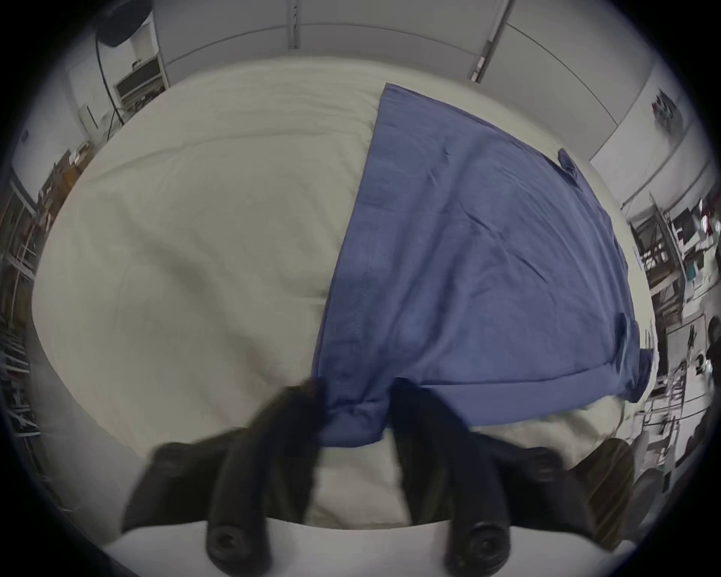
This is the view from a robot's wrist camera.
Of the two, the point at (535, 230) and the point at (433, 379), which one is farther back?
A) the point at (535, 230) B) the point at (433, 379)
A
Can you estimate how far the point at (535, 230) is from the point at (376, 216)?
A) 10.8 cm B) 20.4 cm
B
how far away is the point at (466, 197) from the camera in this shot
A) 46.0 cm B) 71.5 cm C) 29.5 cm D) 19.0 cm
D
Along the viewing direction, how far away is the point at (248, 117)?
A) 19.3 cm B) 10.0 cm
A
